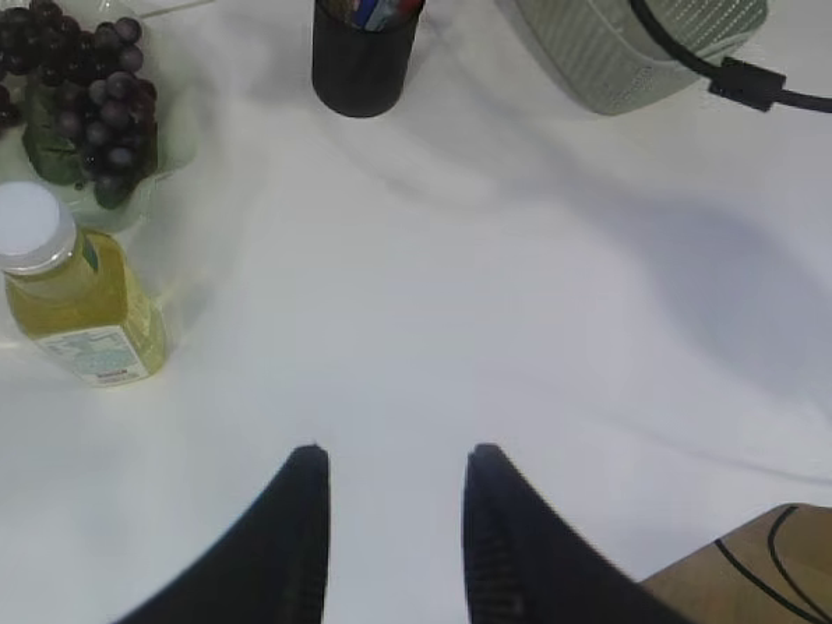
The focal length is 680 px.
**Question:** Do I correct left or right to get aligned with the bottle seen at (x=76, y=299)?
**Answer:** left

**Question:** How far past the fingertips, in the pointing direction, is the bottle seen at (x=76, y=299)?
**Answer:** approximately 23.4 cm

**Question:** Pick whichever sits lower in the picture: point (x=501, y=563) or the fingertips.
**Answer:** point (x=501, y=563)

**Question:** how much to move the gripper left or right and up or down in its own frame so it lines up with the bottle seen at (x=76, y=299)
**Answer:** 16.5 cm to the left and 5.0 cm down

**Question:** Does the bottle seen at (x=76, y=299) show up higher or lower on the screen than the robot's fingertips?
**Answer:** higher

